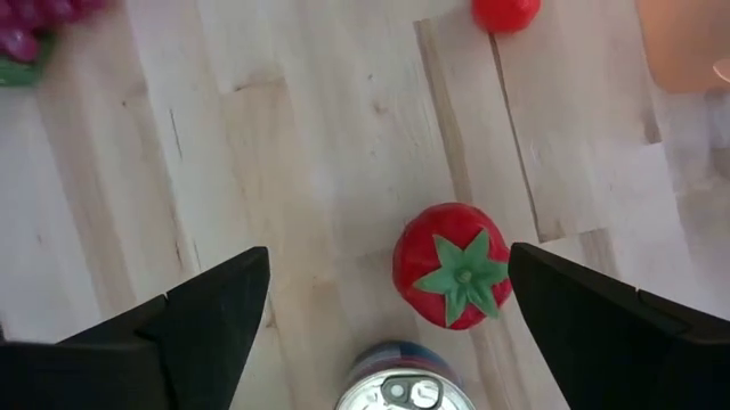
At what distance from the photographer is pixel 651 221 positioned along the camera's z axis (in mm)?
229

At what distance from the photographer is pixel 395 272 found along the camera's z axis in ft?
0.639

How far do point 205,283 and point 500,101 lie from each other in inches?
8.25

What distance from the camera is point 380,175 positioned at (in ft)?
0.774

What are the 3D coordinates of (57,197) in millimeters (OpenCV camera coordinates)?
(-204, -4, 245)

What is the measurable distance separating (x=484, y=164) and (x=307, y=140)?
0.113 metres

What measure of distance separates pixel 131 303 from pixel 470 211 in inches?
8.89

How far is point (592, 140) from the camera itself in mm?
229

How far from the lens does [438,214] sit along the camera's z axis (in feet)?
0.620

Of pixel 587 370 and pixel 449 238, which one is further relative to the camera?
pixel 449 238

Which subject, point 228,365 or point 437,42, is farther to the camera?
point 437,42

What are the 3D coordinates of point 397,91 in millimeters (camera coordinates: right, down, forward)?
(22, -70, 234)

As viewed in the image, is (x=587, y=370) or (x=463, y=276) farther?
(x=463, y=276)

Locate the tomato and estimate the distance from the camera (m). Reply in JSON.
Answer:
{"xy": [455, 264], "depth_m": 0.176}

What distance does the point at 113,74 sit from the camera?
241 mm

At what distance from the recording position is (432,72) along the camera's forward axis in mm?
232

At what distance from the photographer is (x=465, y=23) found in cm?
23.0

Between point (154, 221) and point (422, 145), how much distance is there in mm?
182
